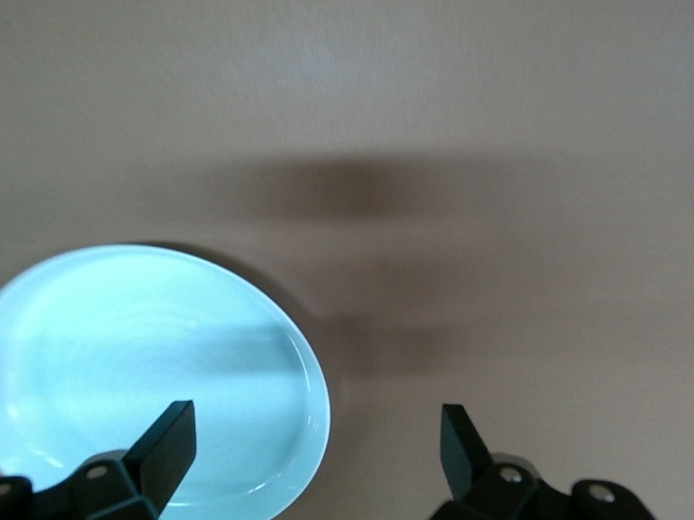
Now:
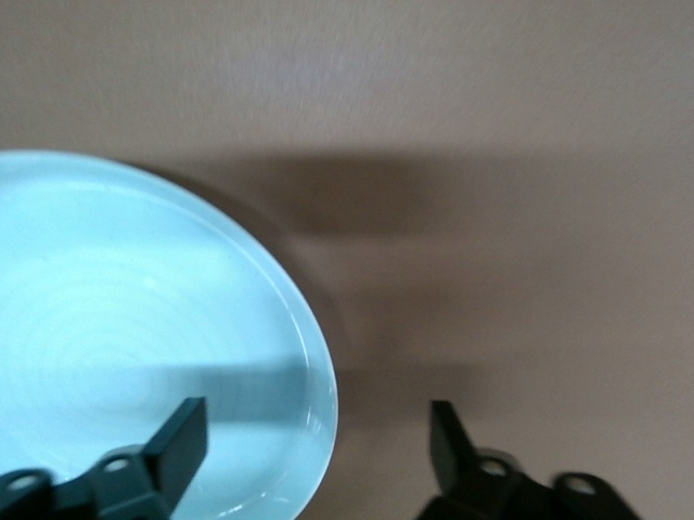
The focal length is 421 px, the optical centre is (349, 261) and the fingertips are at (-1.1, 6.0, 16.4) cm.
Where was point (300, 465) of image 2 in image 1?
[304, 453]
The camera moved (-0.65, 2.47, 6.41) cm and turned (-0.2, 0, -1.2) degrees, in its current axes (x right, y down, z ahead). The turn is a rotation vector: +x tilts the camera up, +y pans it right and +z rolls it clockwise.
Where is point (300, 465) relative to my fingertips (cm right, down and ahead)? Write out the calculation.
In image 1: (304, 453)
Lens distortion: small, but there's too little parallax to triangulate reliably
Depth by eye ≈ 17.9 cm
Right of the camera = (x - centre x) * depth / focal length = (300 - 349) * 17.9 / 421 = -2.1 cm
Down from the camera = (y - centre y) * depth / focal length = (465 - 261) * 17.9 / 421 = 8.7 cm
From the fingertips = (right, down, depth) - fingertips = (-2.1, 8.7, 17.9) - (-1.1, 6.0, 16.4) = (-1.0, 2.7, 1.5) cm
Between the fingers? no
